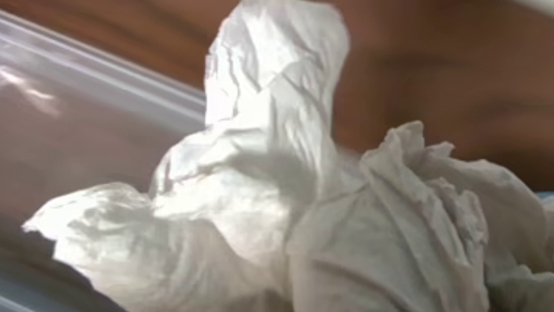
how far apart the surface at (8, 64) and the surface at (67, 172)
A. 8 cm
B. 5 cm
C. 3 cm
Answer: A
How far away from the viewer does the surface at (466, 136) sit?
A. 70 cm
B. 33 cm
Answer: B
Work out how far the surface at (551, 136) is from the camera's viewpoint.
A. 8 cm
B. 16 cm
C. 33 cm
Answer: C
What's the range from the camera to the surface at (374, 121)?
A. 60 cm
B. 34 cm
Answer: B
If I drew a straight line from the surface at (466, 136) to the surface at (372, 127), how long would it be?
A. 14 cm
B. 7 cm
Answer: B
distance from camera to the surface at (104, 118)?
A. 76 cm
B. 163 cm
C. 35 cm
Answer: C
Camera distance of the surface at (67, 172)?
A. 34 cm
B. 105 cm
C. 50 cm
D. 72 cm
Answer: A
